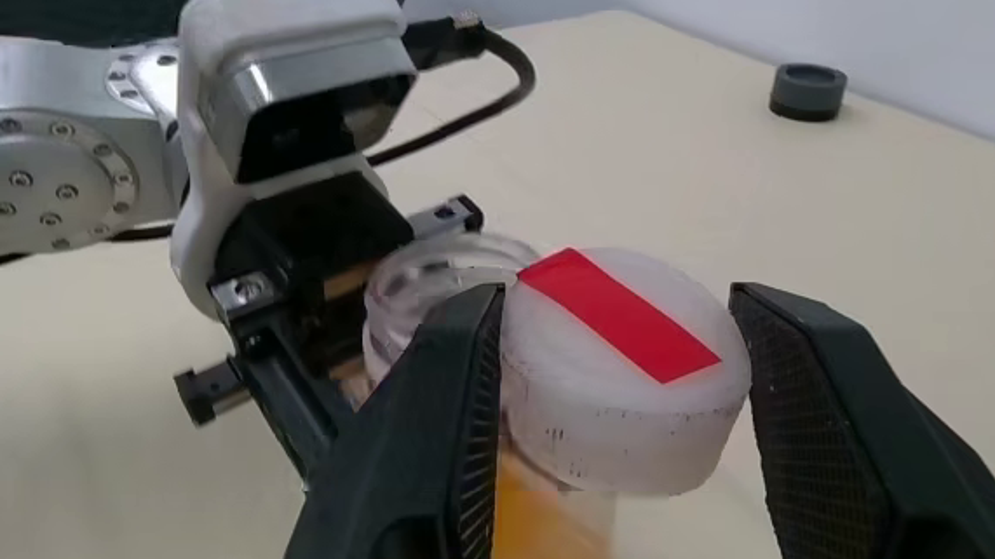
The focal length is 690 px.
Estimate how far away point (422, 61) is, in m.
0.169
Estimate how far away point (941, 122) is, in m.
0.600
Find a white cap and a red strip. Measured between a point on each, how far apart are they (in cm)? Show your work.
White cap: at (595, 418), depth ≈ 8.4 cm
Red strip: at (624, 319), depth ≈ 9.5 cm
Offset across the image ≈ 1.2 cm
Depth offset = 9.5 - 8.4 = 1.1 cm
Straight-line distance = sqrt(offset across the image^2 + depth offset^2) = sqrt(1.2^2 + 1.1^2) = 1.6 cm
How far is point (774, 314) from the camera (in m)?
0.084
